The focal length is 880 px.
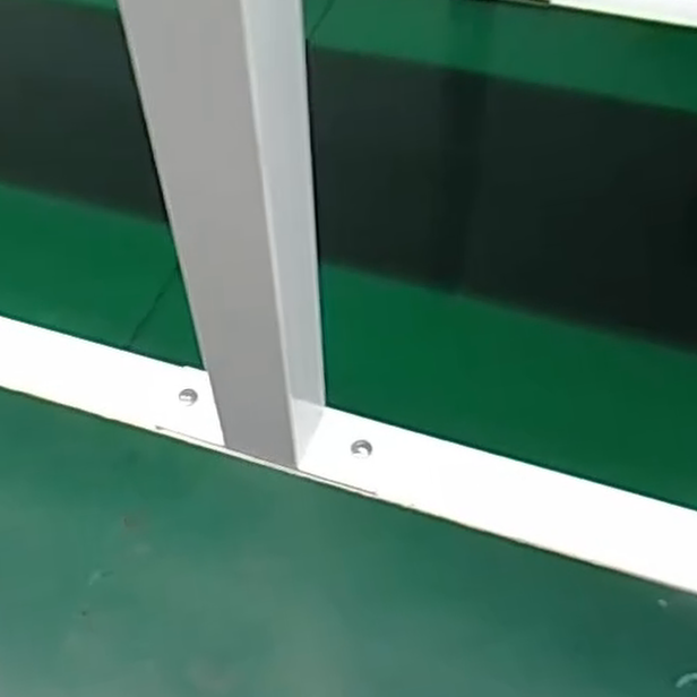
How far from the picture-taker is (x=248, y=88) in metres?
0.26

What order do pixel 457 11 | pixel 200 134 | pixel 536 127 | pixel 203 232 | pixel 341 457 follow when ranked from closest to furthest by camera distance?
pixel 200 134 < pixel 203 232 < pixel 341 457 < pixel 457 11 < pixel 536 127

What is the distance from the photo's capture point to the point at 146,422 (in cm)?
44.6

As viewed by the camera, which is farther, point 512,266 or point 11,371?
point 512,266

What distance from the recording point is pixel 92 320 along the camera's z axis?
19.35 inches

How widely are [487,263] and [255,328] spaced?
1.868 feet

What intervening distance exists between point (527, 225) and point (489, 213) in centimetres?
3.9

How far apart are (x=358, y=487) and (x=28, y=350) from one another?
19.7cm

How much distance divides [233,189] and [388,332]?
1.001 feet

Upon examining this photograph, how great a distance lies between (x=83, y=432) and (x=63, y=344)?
6.2 centimetres

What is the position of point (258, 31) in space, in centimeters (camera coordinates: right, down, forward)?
(-2.6, -9.0, 25.1)

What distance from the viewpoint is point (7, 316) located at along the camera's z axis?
1.626ft

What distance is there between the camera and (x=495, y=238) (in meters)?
0.86

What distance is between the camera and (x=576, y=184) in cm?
79.4

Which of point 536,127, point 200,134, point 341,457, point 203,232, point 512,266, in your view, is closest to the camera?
point 200,134

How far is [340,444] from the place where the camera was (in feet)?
1.43

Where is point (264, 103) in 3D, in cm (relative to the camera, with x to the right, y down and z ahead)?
(-2.6, -7.5, 27.0)

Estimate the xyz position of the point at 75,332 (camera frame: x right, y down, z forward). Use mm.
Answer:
(-152, -9, 489)

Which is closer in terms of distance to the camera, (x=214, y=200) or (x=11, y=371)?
(x=214, y=200)

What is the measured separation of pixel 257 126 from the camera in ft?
0.88

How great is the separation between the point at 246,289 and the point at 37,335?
0.674ft

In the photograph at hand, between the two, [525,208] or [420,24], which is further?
[525,208]

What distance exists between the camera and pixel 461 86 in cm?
77.1
